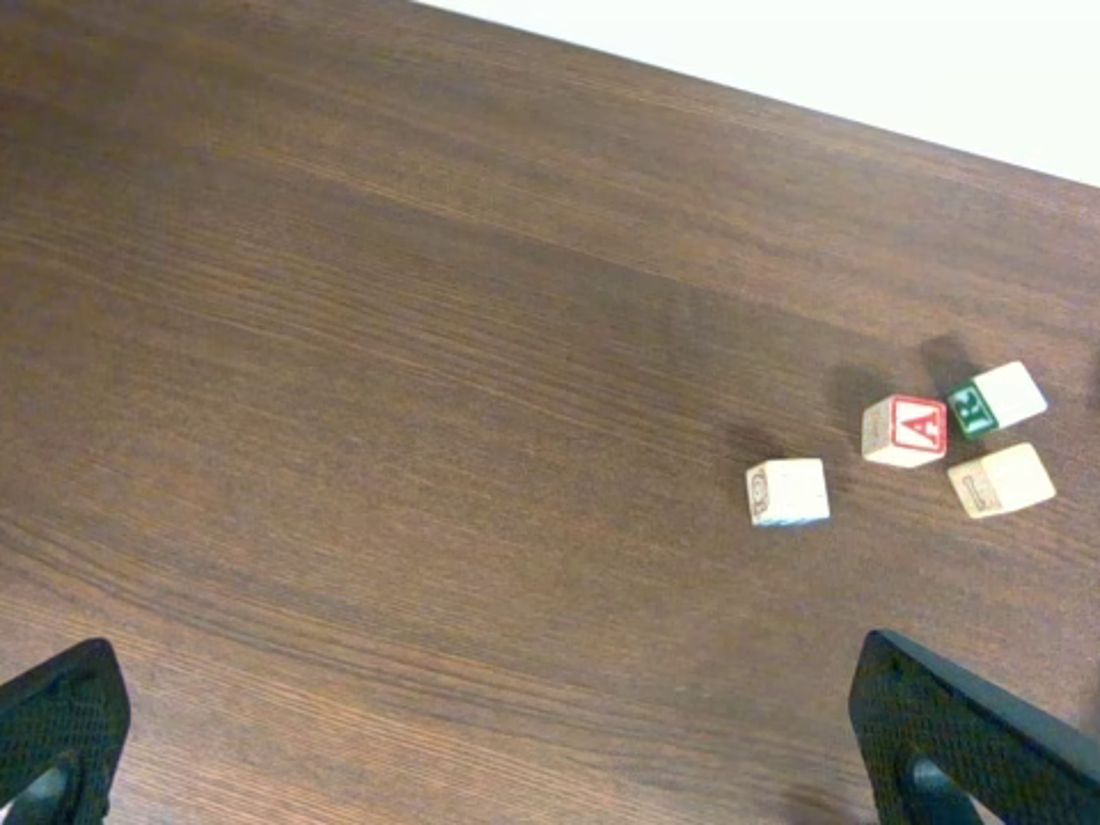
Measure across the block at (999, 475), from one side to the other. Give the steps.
True size ~ 3.2 cm
Edge pixels: (992, 453), (1012, 512)
Apparent size = sqrt((1012 - 992)**2 + (512 - 453)**2) = 62 px
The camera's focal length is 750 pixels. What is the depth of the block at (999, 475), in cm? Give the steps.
Distance from the camera = focal length * true size / apparent size = 750 * 3.2 / 62 = 38.7 cm
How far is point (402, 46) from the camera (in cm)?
48.7
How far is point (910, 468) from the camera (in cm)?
42.1
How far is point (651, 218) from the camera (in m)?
0.459
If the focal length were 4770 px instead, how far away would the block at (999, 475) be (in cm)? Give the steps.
Distance from the camera = focal length * true size / apparent size = 4770 * 3.2 / 62 = 246.2 cm
